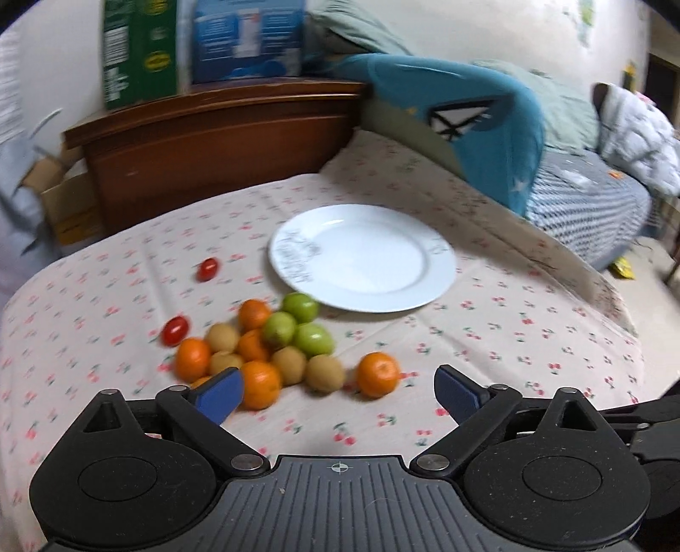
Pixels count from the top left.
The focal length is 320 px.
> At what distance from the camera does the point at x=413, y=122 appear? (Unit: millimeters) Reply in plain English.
From the lens, the point at x=413, y=122 is about 411 millimeters away.
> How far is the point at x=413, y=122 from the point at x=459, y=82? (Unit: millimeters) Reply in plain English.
Going straight from the point at x=413, y=122 to the point at x=459, y=82 covers 105 millimeters.
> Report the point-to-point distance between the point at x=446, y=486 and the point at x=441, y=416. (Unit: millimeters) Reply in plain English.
Between the point at x=446, y=486 and the point at x=441, y=416, the distance is 181 millimeters.
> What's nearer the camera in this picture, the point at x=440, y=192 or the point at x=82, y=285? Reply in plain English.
Looking at the point at x=440, y=192 and the point at x=82, y=285, what sits nearer the lens is the point at x=82, y=285.
